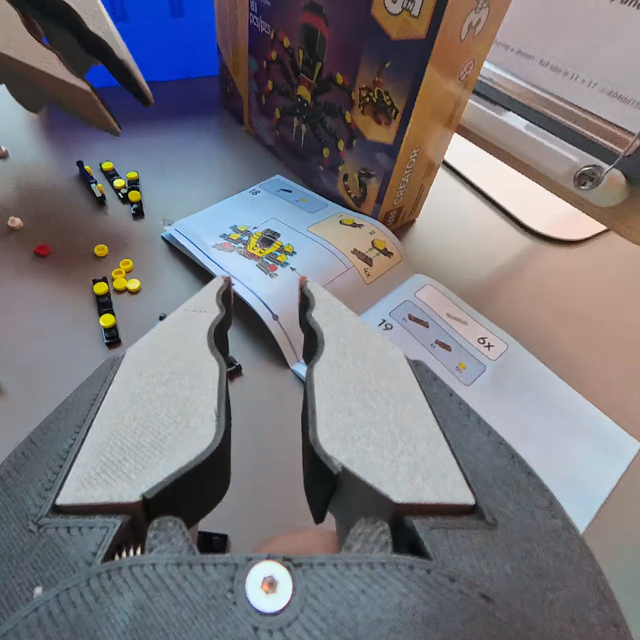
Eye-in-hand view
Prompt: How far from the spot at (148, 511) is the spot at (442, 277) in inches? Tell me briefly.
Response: Looks like 8.9 inches.

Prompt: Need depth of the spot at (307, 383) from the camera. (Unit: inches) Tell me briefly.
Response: Somewhere near 3.5 inches.

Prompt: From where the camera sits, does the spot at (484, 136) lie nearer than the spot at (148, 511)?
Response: no

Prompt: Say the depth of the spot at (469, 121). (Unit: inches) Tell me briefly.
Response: Approximately 9.0 inches.

